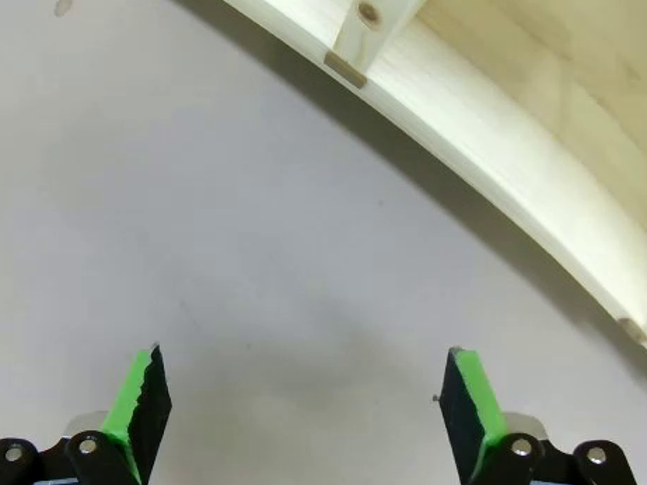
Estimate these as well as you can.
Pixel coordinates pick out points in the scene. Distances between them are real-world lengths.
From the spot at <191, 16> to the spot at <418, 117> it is fifteen centimetres.
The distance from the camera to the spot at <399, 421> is twenty-six centimetres.
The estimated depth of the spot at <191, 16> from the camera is twenty-six centimetres.
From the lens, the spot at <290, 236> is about twenty-six centimetres away.
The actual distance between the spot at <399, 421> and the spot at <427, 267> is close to eight centimetres.
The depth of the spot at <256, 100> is twenty-six centimetres.
